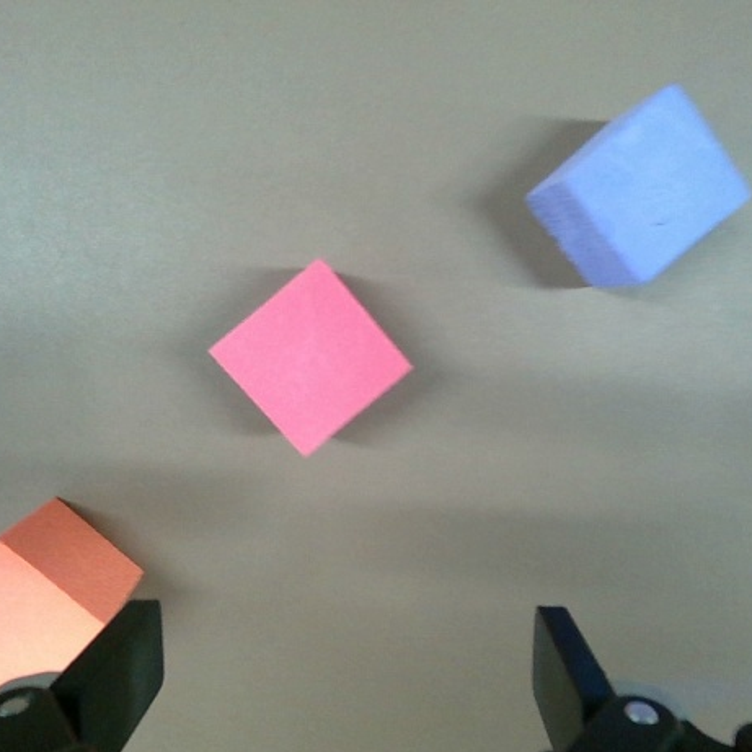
Which direction should a lid resting on the light blue block near x=653, y=183 be shifted in the image to cover the orange block near x=51, y=579 instead, right or left?
left

For a person standing where the camera is and facing the same way, which hand, right or left, is farther from the light blue block near x=653, y=183?
left

Placing cropped thumbnails of the pink block near x=309, y=358 and the orange block near x=51, y=579 side by side in their original left-to-right order, which would be at the right end, the orange block near x=51, y=579 or the pink block near x=309, y=358?
the pink block

